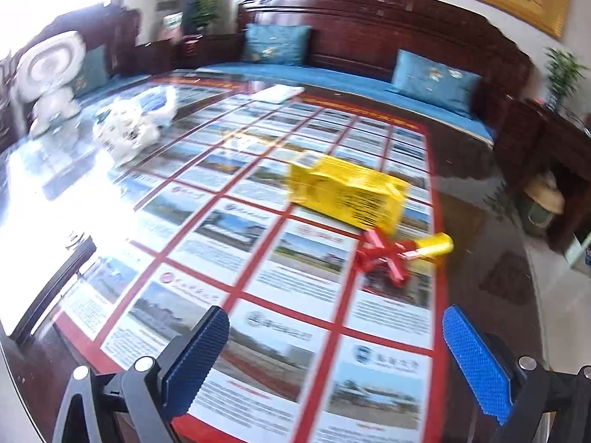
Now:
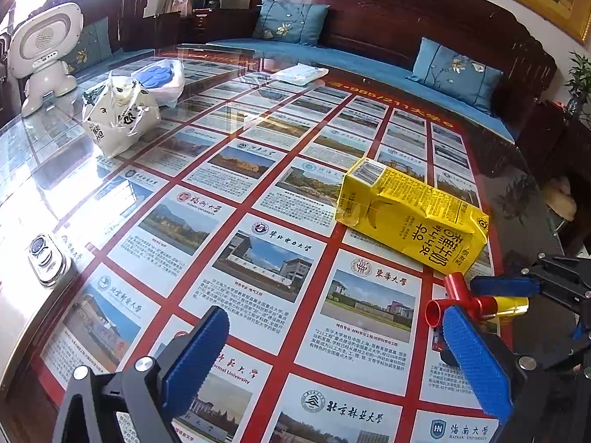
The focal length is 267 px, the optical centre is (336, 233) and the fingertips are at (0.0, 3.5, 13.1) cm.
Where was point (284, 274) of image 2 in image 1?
[245, 235]
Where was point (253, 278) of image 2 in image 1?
[222, 238]
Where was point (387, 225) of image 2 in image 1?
[326, 199]
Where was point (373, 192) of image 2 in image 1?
[309, 172]
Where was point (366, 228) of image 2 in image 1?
[311, 204]
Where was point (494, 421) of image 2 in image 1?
[425, 358]
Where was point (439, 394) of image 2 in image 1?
[363, 325]
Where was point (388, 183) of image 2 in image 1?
[323, 166]
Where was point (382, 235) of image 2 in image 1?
[324, 207]
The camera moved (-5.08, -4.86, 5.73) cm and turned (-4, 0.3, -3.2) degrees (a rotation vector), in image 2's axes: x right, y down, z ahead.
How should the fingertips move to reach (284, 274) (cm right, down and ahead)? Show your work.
In image 1: (245, 235)
Lens distortion: small
Without the rotation = (245, 235) rotated by (4, -0.3, 3.2) degrees = (244, 211)
Disparity in y = 211 − 274 = -63 px
Pixels from centre = 211 − 233 = -22 px
Depth = (focal length × move down − pixels from centre × move ahead) / disparity = (267 × (-4.86) − (-22) × 5.73) / (-63) = (-1297.62 − (-126.06)) / (-63) = -1171.56 / (-63) = 18.6 cm
Right of the camera = (x − centre x) × depth / focal length = (284 − 336) × 18.6 / 267 = -3.6 cm
Down from the camera = (y − centre y) × depth / focal length = (274 − 233) × 18.6 / 267 = 2.9 cm
From the fingertips = (right, down, depth) − fingertips = (-3.6, 2.9, 18.6) − (0.0, 3.5, 13.1) = (-3.6, -0.6, 5.5) cm
If I closed now, would that point be between the fingertips? no
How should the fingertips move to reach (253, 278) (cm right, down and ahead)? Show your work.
In image 1: (222, 238)
Lens distortion: small
Without the rotation = (222, 238) rotated by (4, -0.3, 3.2) degrees = (221, 213)
Disparity in y = 213 − 278 = -65 px
Pixels from centre = 213 − 233 = -20 px
Depth = (focal length × move down − pixels from centre × move ahead) / disparity = (267 × (-4.86) − (-20) × 5.73) / (-65) = (-1297.62 − (-114.6)) / (-65) = -1183.02 / (-65) = 18.2 cm
Right of the camera ≈ -5.9 cm
Down from the camera ≈ 3.2 cm
From the fingertips = (right, down, depth) − fingertips = (-5.9, 3.2, 18.2) − (0.0, 3.5, 13.1) = (-5.9, -0.3, 5.1) cm
If I closed now, would that point be between the fingertips? no
